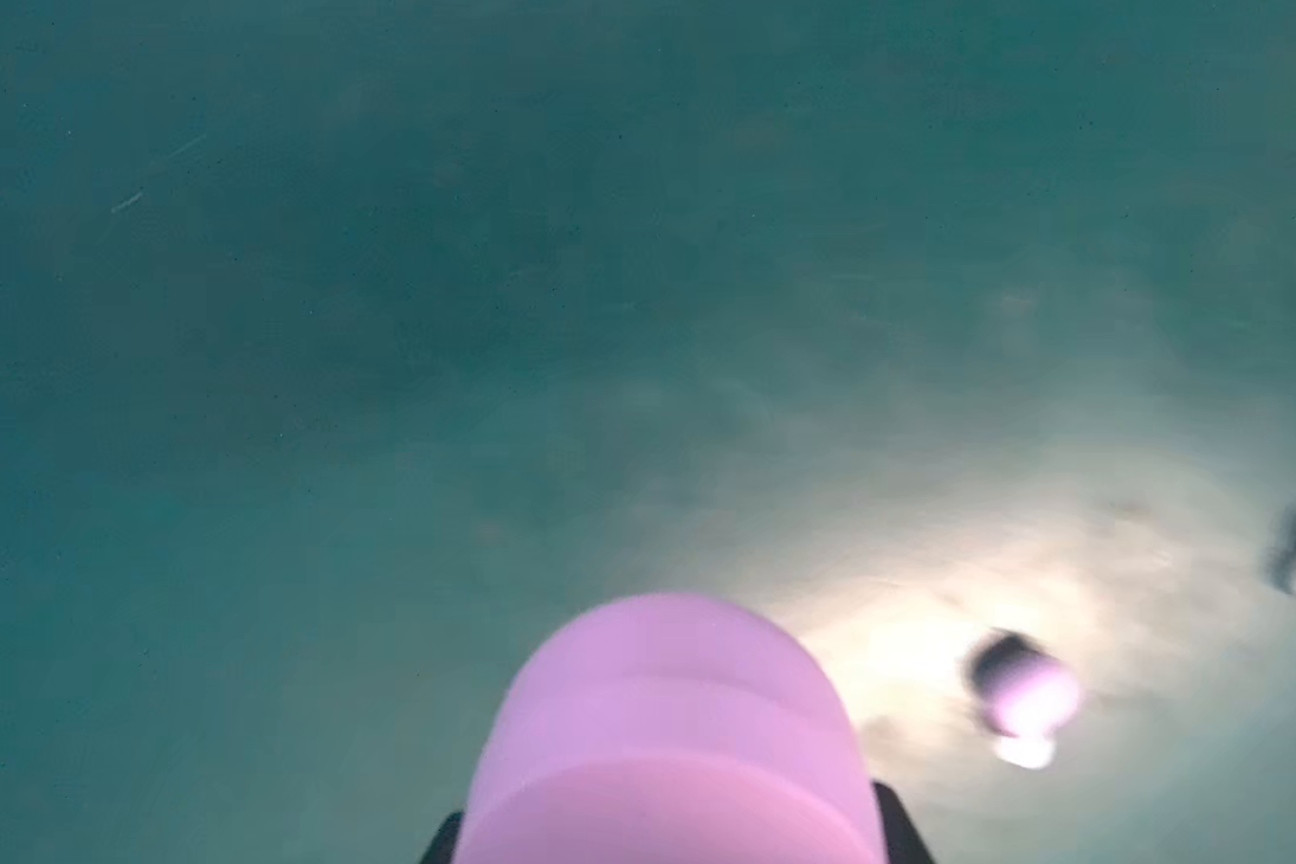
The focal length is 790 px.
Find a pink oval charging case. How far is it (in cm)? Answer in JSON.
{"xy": [668, 781], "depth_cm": 6.8}
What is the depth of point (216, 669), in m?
0.22
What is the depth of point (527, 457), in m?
0.21
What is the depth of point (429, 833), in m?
0.22
